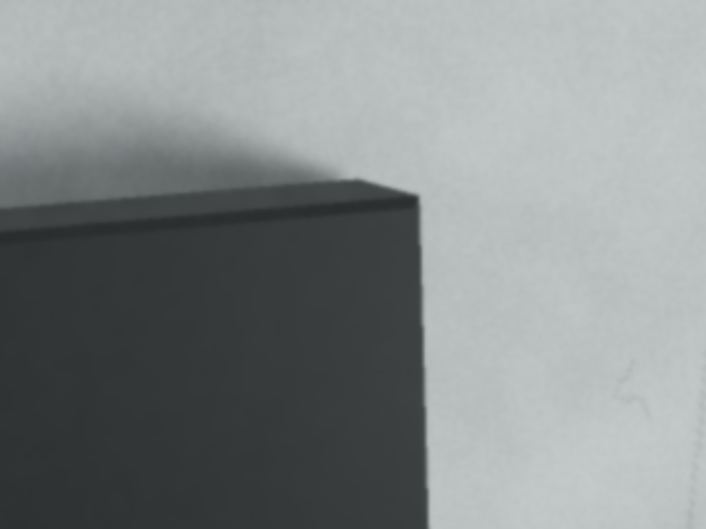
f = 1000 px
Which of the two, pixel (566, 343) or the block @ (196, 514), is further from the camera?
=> Pixel (566, 343)
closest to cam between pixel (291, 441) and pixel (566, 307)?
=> Pixel (291, 441)
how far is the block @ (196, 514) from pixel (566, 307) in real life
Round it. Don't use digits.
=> Six centimetres
